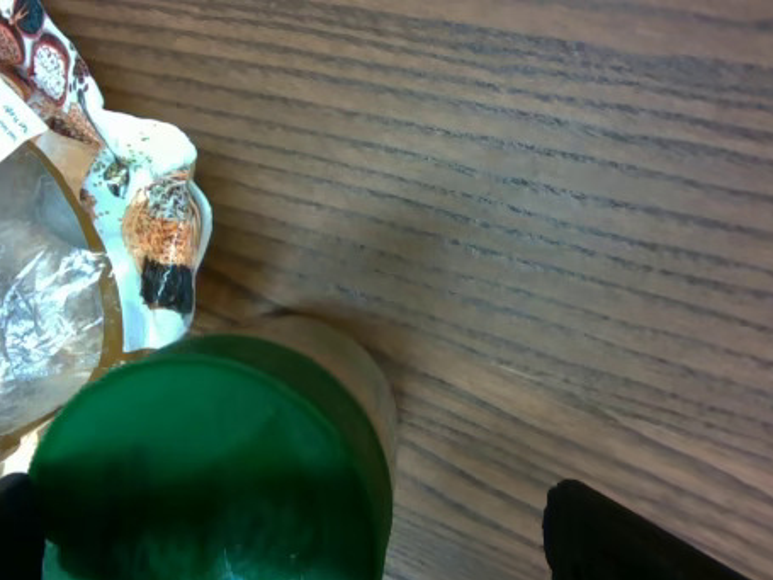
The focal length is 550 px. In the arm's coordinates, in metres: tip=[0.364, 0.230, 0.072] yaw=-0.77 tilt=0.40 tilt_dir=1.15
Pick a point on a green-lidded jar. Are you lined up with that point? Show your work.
Green-lidded jar: pixel (216, 456)
Where the gripper would land: (306, 506)
Gap right in the image ≈ -0.013 m
Gap up in the image ≈ 0.012 m
Image right, in the arm's axes = (cos(yaw), sin(yaw)) = (cos(-0.77), sin(-0.77)) = (0.718, -0.696)
Image up, in the arm's axes = (-sin(yaw), cos(yaw)) = (0.696, 0.718)
Move = gap right * image right + gap up * image up = -0.013 * (0.718, -0.696) + 0.012 * (0.696, 0.718) = (-0.001, 0.018) m
Goal = tip + move = (0.364, 0.230) + (-0.001, 0.018) = (0.363, 0.248) m
Length of the move = sqrt((-0.001)^2 + 0.018^2) = 0.018 m
Lined up (within 0.02 m)? 0.018 < 0.02, so yes
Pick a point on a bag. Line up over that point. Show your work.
Bag: pixel (19, 262)
Where the gripper would land: (306, 506)
Gap right in the image ≈ -0.085 m
Gap up in the image ≈ 0.043 m
Image right, in the arm's axes = (cos(yaw), sin(yaw)) = (cos(-0.77), sin(-0.77)) = (0.718, -0.696)
Image up, in the arm's axes = (-sin(yaw), cos(yaw)) = (0.696, 0.718)
Move = gap right * image right + gap up * image up = -0.085 * (0.718, -0.696) + 0.043 * (0.696, 0.718) = (-0.031, 0.090) m
Goal = tip + move = (0.364, 0.230) + (-0.031, 0.090) = (0.333, 0.320) m
Length of the move = sqrt((-0.031)^2 + 0.090^2) = 0.095 m
Lined up already (within 0.02 m)? 0.095 >= 0.02, so no
